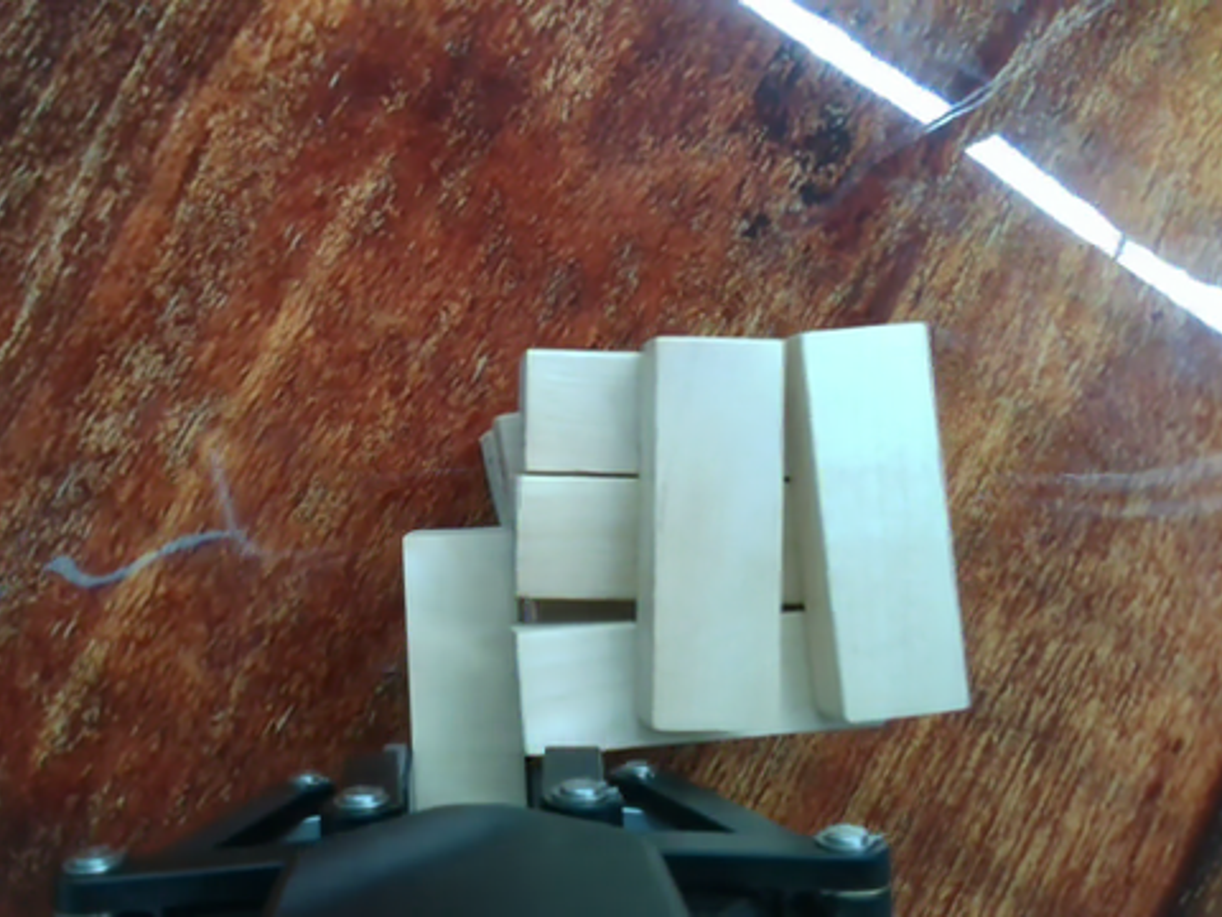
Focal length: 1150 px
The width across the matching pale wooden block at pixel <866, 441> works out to 2.8 centimetres.
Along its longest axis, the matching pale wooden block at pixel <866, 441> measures 7.4 centimetres.
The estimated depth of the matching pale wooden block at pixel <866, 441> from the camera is 22.3 centimetres.
